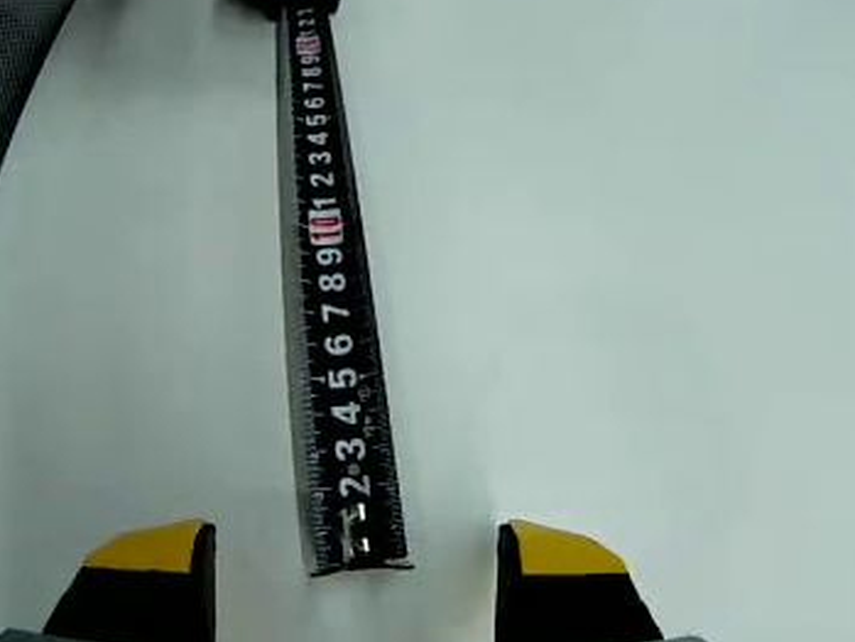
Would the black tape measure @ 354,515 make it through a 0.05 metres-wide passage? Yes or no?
yes

